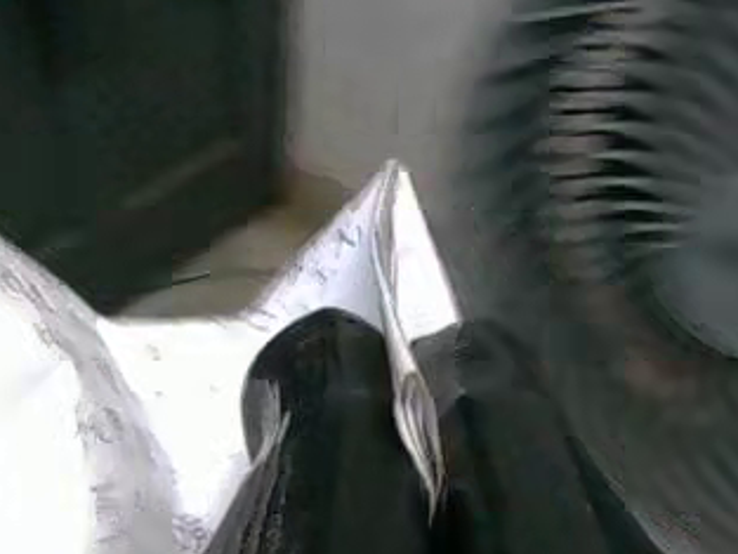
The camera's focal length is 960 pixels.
3D dist the surface at (x=567, y=173) to the surface at (x=3, y=269): 11.5 in
the surface at (x=435, y=324) distance from viewpoint: 4.2 in
the surface at (x=684, y=8)-to-surface at (x=10, y=27) depth gap: 27.0 in
camera-to-surface at (x=583, y=55) distance: 13.4 in
